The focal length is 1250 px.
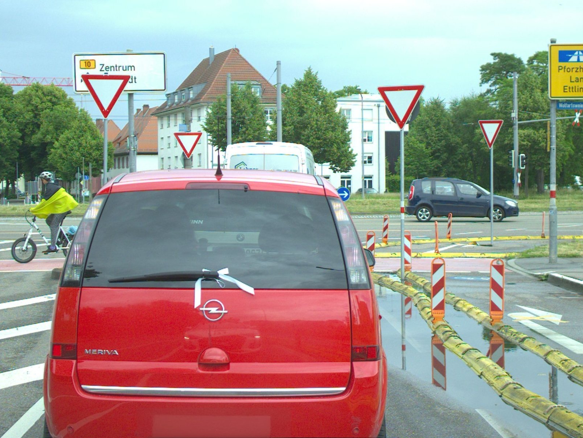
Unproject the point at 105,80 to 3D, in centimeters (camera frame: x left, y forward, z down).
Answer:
(308, 2069, -228)

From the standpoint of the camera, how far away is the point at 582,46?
24.9 metres

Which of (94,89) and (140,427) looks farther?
(94,89)

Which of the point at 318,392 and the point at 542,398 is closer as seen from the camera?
the point at 318,392

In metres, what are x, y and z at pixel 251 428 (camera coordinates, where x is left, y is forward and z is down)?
(0.18, 5.60, 0.93)

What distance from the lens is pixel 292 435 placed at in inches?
220

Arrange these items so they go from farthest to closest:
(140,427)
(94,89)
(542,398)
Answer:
(94,89) > (542,398) > (140,427)

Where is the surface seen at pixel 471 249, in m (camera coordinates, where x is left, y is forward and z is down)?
(-4.36, 30.29, 0.74)

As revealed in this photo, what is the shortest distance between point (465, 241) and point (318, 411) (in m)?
28.6

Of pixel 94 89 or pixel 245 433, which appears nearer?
pixel 245 433

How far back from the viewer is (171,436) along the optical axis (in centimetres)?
559

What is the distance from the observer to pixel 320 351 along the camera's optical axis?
561 centimetres

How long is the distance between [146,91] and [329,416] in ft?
64.8

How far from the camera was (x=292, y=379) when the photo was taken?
5.63 metres

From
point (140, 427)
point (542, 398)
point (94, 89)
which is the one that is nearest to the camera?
point (140, 427)

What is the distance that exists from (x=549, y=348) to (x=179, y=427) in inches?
267

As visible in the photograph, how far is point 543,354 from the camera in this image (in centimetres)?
1165

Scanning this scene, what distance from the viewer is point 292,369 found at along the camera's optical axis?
5615 millimetres

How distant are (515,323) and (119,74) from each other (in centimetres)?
908

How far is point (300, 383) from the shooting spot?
221 inches

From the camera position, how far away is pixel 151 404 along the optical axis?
220 inches

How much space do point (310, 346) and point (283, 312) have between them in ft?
0.63

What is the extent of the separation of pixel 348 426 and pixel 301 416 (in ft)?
0.72
